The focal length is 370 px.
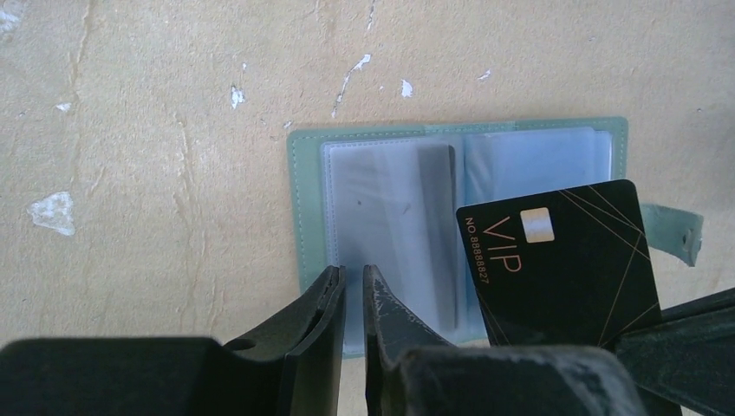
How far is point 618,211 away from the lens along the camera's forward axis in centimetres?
10.6

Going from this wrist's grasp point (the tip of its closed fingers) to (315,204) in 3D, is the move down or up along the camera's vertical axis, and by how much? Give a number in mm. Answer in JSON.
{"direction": "up", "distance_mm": 28}

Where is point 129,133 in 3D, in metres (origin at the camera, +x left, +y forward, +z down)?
(0.097, 0.146, -0.031)

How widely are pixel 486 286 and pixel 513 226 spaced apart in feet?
0.078

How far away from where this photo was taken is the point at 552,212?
0.115m

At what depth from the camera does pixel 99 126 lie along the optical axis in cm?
14.4

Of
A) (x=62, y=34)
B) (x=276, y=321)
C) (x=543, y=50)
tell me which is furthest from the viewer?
(x=543, y=50)

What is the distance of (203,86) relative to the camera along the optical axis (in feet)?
0.486

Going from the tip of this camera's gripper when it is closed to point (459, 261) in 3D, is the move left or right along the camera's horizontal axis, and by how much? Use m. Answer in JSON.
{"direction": "right", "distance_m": 0.047}

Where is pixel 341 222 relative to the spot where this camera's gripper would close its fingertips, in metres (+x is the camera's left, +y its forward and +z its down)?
(0.006, 0.012, -0.020)

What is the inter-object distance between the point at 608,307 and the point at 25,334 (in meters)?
0.218

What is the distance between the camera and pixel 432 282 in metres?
0.167

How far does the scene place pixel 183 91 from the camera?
0.147 m

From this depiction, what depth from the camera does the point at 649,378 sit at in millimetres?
105

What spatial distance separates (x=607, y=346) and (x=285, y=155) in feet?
0.441

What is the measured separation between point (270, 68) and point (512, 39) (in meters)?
0.107

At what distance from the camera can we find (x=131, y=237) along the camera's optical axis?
0.498 ft

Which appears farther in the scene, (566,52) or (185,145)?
(566,52)

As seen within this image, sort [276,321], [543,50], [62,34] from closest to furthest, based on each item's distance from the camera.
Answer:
1. [276,321]
2. [62,34]
3. [543,50]

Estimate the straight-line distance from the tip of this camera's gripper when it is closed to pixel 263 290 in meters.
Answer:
0.045

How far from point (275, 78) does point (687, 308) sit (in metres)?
0.160

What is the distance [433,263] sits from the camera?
0.543ft

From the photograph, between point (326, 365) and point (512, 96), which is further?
point (512, 96)

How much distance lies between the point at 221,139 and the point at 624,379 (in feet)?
0.503

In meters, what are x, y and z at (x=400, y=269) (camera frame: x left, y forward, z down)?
(-0.012, 0.164, 0.026)

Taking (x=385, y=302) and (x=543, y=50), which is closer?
(x=385, y=302)

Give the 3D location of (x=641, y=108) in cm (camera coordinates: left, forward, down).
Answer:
(-13.2, 18.1, -5.1)
